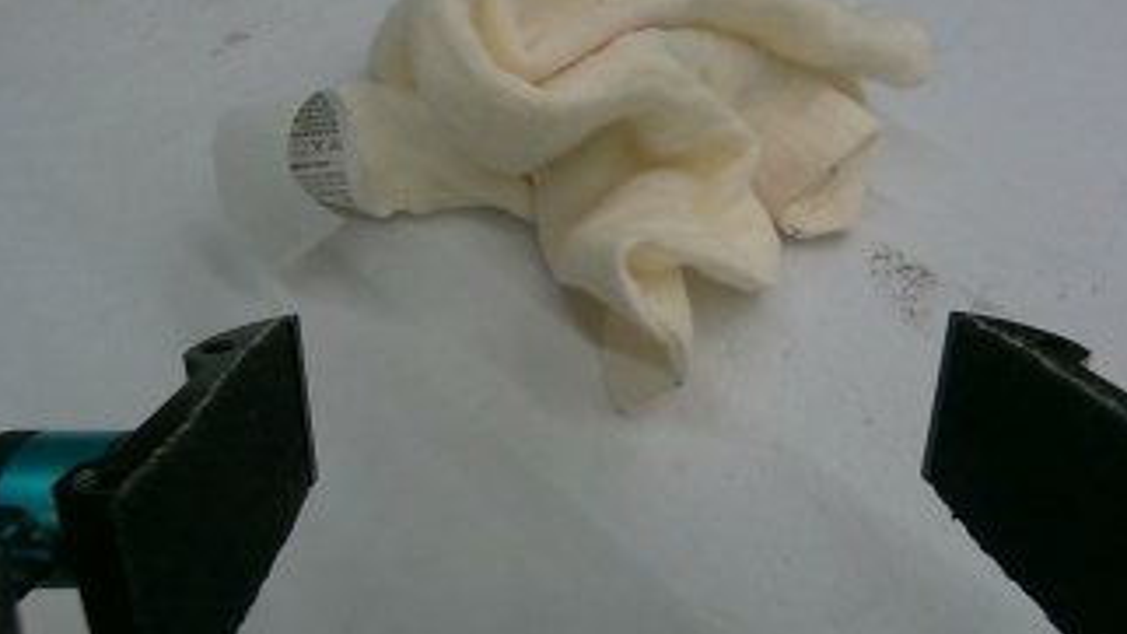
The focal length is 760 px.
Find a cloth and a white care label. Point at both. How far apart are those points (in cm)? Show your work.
Cloth: at (617, 99), depth: about 15.6 cm
White care label: at (320, 141), depth: about 19.4 cm
Offset across the image: about 7.2 cm
Depth offset = 19.4 - 15.6 = 3.8 cm
Distance = sqrt(offset across the image^2 + depth offset^2) = sqrt(7.2^2 + 3.8^2) = 8.1 cm
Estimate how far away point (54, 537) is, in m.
0.067
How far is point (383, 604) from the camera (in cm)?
14.2
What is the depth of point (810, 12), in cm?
17.9
